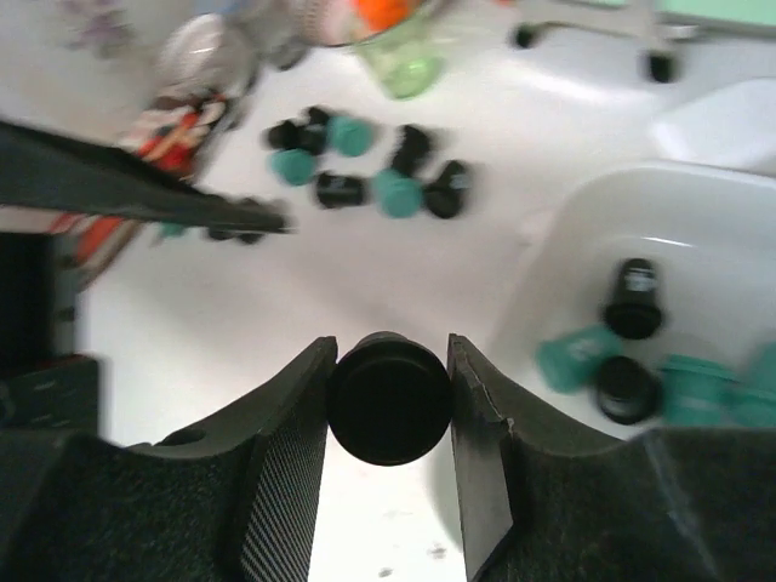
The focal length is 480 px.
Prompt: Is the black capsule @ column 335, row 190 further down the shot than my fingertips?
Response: no

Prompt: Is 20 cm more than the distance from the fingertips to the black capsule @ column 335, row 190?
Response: no

